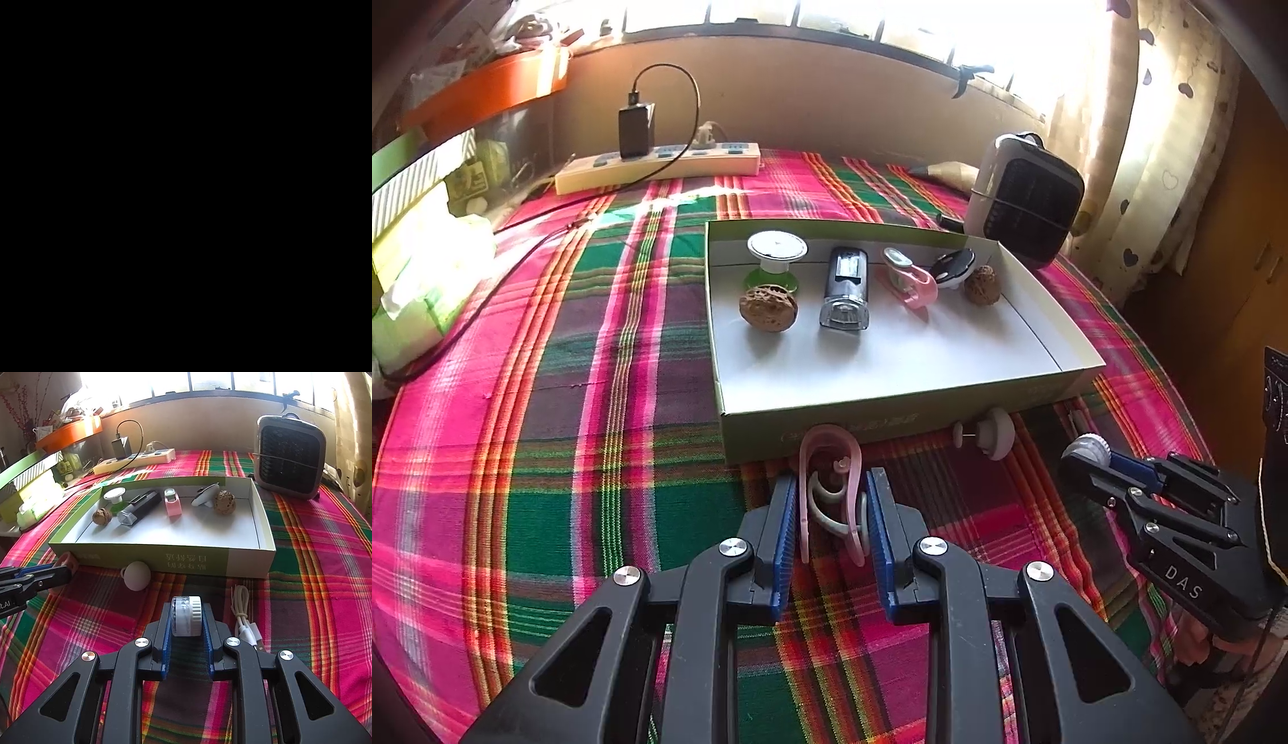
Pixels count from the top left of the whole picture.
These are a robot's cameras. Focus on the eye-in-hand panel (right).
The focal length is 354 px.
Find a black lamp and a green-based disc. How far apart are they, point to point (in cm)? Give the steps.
Black lamp: at (845, 285), depth ≈ 19.3 cm
Green-based disc: at (775, 257), depth ≈ 18.1 cm
Offset in the image plane ≈ 4.0 cm
Depth offset = 19.3 - 18.1 = 1.2 cm
Straight-line distance = √(offset in the image plane² + depth offset²) = √(4.0² + 1.2²) = 4.2 cm
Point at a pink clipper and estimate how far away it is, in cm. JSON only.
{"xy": [909, 281], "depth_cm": 21.8}
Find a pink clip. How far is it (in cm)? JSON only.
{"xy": [853, 459], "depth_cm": 12.1}
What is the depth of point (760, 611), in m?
0.062
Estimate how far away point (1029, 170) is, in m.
0.250
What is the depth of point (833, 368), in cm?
18.2
